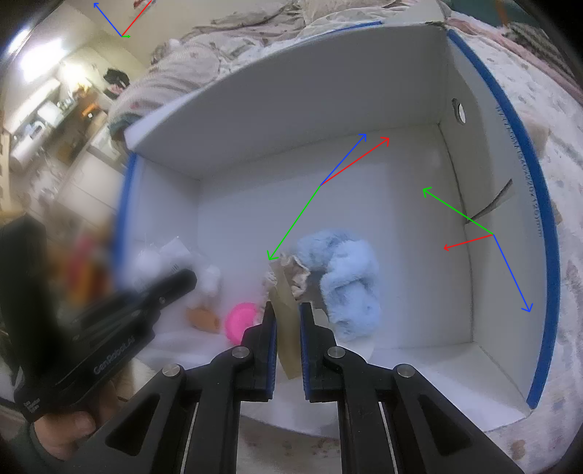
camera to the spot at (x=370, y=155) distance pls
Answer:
Roughly 19.8cm.
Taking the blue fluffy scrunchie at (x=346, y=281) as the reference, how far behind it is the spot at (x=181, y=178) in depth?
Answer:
Roughly 14.2cm.
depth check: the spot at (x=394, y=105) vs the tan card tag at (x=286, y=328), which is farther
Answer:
The spot at (x=394, y=105).
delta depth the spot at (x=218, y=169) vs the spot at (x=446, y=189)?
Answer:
Roughly 12.0cm.
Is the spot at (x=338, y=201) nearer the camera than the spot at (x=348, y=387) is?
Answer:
No.
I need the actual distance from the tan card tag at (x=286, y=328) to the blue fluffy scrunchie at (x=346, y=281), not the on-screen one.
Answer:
Roughly 4.6cm.
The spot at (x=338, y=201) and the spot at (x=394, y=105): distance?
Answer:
Roughly 11.2cm.
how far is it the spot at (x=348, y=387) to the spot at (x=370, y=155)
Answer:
Roughly 20.5cm.
